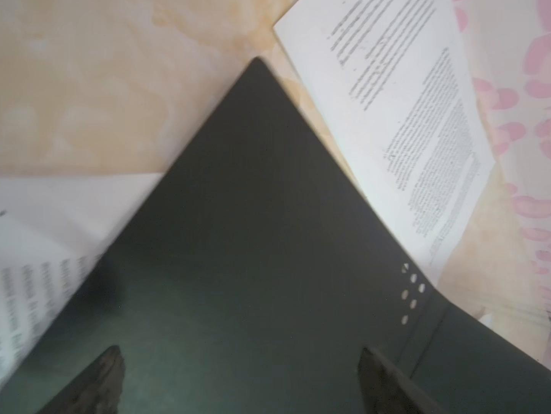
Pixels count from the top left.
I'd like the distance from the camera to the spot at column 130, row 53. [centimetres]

10.8 centimetres

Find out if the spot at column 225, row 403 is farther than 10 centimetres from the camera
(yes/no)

yes

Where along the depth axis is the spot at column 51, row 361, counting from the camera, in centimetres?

9.4 centimetres

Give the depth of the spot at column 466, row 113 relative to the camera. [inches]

12.8 inches

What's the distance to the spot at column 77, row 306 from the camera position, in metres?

0.099 metres

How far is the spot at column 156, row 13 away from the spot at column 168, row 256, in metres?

0.107 metres

